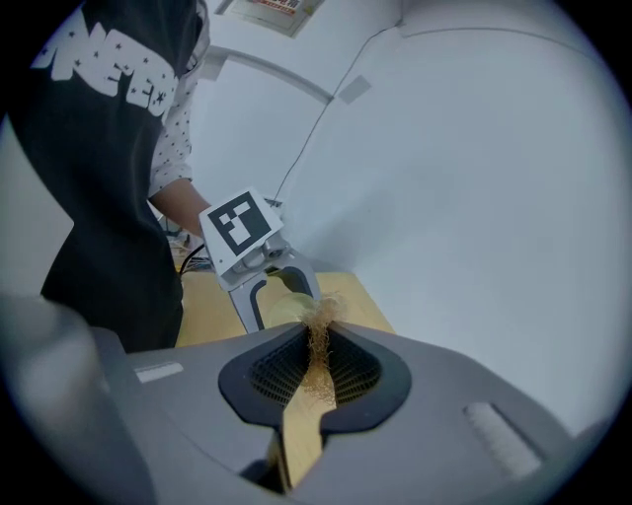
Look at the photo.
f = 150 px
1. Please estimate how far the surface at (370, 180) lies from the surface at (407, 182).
17.3 centimeters
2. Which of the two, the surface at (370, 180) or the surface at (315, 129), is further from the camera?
The surface at (315, 129)
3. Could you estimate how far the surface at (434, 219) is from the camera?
40.8 centimeters
